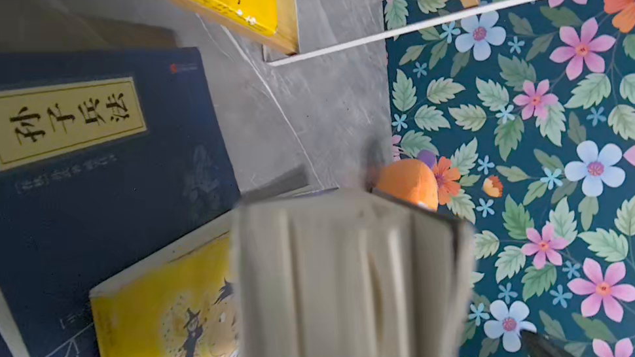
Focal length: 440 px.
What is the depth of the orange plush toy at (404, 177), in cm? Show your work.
True size ≈ 8.5 cm
Edge pixels: (383, 169), (436, 190)
Size in pixels = √((436 - 383)² + (190 - 169)²) = 57 px
Depth = focal length × true size / size in pixels = 440 × 8.5 / 57 = 65.6 cm
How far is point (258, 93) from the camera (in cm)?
42.4
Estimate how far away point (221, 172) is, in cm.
33.3
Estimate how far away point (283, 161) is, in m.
0.455
